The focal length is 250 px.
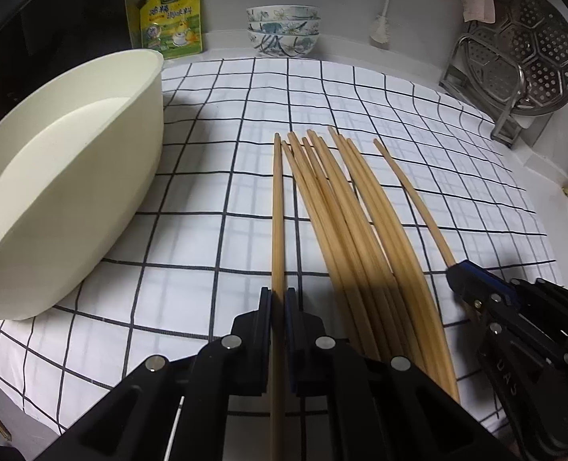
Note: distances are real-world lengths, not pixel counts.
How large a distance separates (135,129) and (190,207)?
66 mm

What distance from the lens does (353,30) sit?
0.357m

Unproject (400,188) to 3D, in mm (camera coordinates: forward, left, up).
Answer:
(188, -99, 35)

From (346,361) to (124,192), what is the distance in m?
0.137

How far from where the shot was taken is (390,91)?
0.289 metres

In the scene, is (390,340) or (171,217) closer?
(390,340)

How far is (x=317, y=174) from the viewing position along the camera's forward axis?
182mm

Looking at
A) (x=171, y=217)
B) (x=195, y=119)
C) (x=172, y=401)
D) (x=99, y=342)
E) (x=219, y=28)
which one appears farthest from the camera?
(x=219, y=28)

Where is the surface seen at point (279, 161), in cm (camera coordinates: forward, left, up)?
(18.7, 0.3, 5.4)

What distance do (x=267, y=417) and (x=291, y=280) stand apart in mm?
77

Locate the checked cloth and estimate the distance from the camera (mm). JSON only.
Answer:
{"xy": [206, 125], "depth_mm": 211}

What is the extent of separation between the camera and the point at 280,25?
25.9 cm

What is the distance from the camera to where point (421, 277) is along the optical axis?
0.139m

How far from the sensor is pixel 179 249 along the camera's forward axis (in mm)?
139

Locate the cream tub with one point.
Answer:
(63, 189)

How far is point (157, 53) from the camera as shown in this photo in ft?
0.458

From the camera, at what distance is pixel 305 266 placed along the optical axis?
14.1 cm

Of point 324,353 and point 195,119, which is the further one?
point 195,119

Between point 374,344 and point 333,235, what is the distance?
0.231 ft
